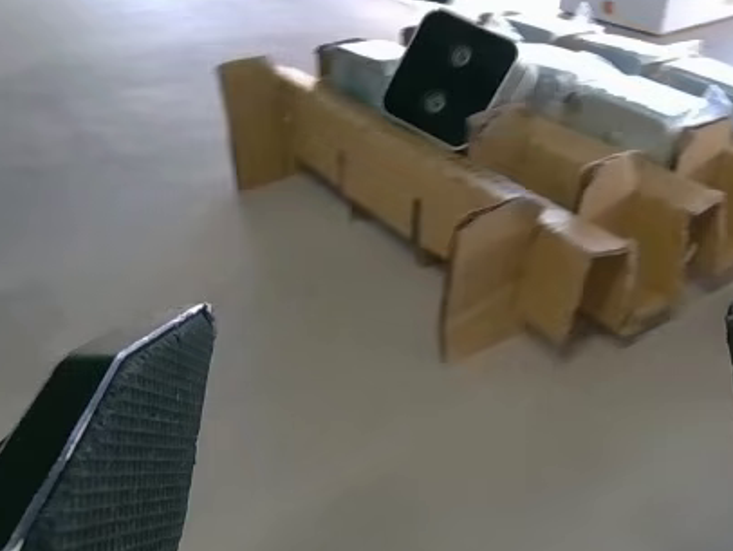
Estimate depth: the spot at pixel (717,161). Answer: 24.1 centimeters
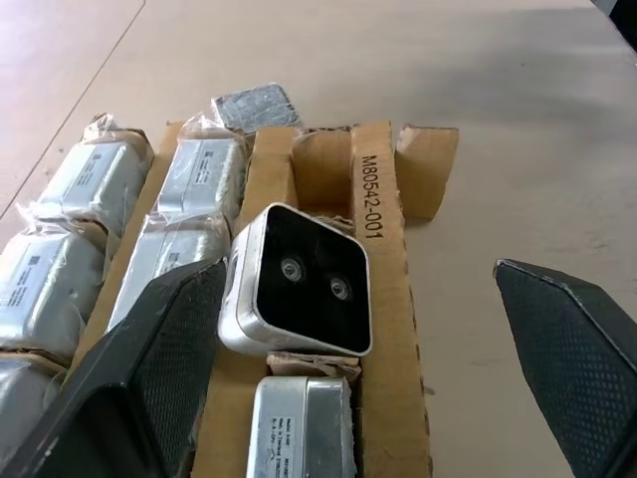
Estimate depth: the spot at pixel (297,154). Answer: 16.9 centimeters
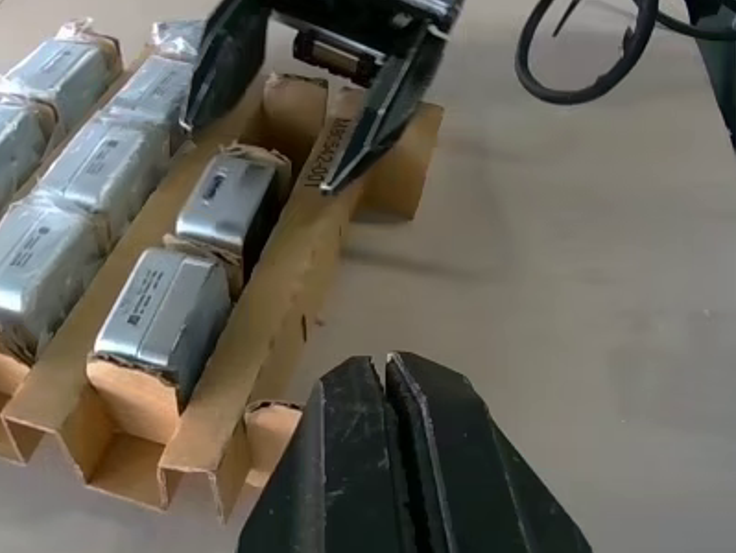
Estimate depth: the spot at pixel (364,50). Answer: 26.2 centimeters
